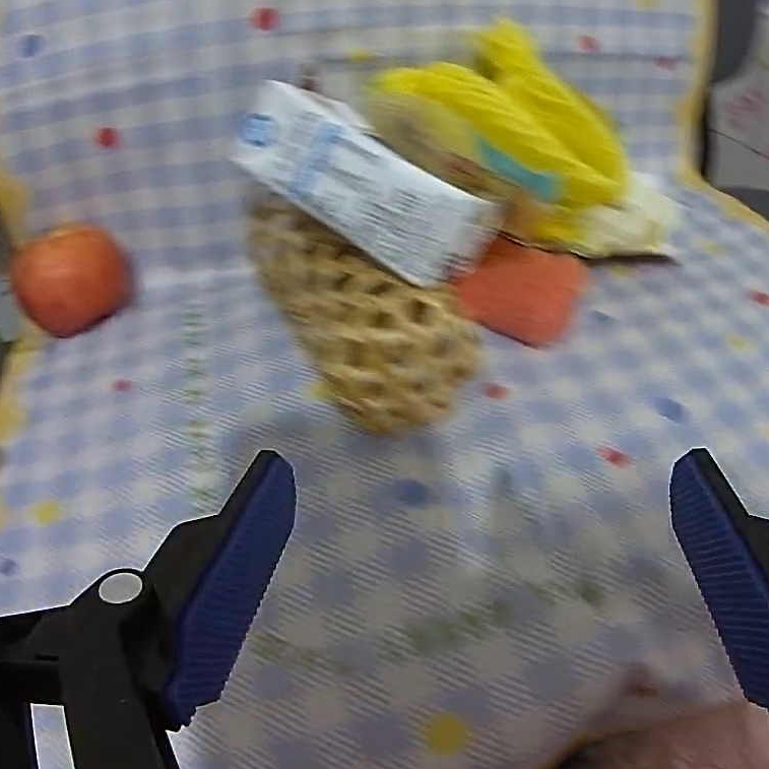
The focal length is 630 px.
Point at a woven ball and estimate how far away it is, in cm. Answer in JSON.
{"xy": [391, 348], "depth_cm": 23.8}
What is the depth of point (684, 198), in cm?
52.4
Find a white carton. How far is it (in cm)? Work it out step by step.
Location: (307, 147)
Edge pixels: (332, 230), (386, 148)
Size in the image = √((386 - 332)² + (230 - 148)²) = 98 px
True size ≈ 3.9 cm
Depth = focal length × true size / size in the image = 630 × 3.9 / 98 = 25.1 cm
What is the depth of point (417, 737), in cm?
16.8
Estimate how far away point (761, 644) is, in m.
0.069
